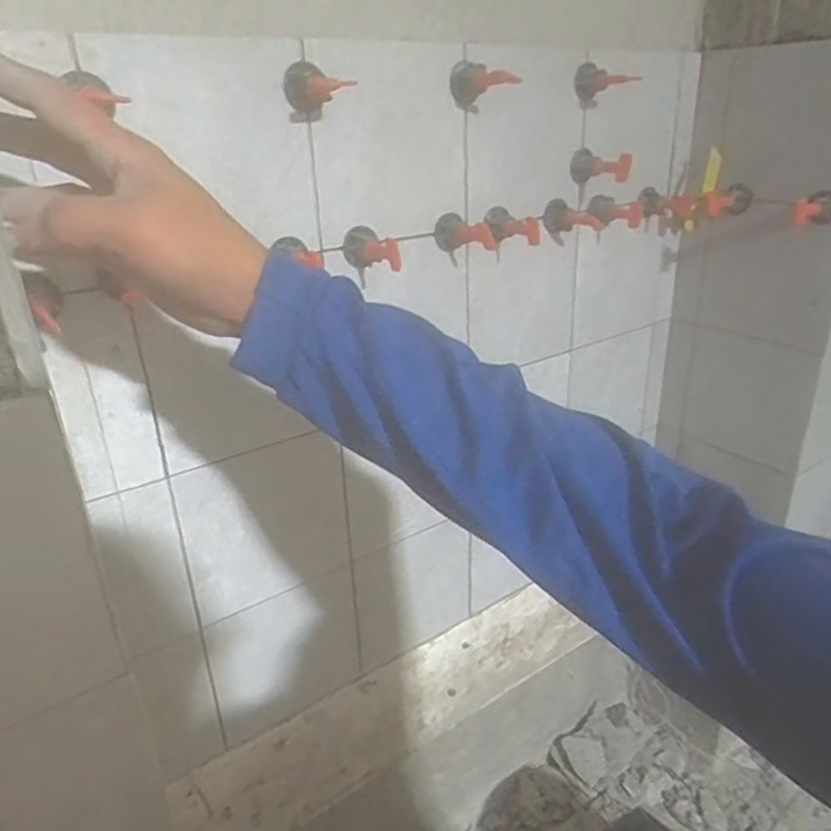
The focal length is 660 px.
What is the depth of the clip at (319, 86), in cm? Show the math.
Edges: (283, 83), (356, 83)
Real span: about 5.1 cm
Span in the image = 356 - 283 = 73 px
Depth = focal length * real span / span in the image = 660 * 5.1 / 73 = 46.1 cm
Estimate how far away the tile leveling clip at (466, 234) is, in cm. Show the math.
Edges: (433, 235), (491, 231)
Real span: about 5.1 cm
Span in the image = sqrt((491 - 433)^2 + (235 - 231)^2) = 58 px
Depth = focal length * real span / span in the image = 660 * 5.1 / 58 = 58.0 cm
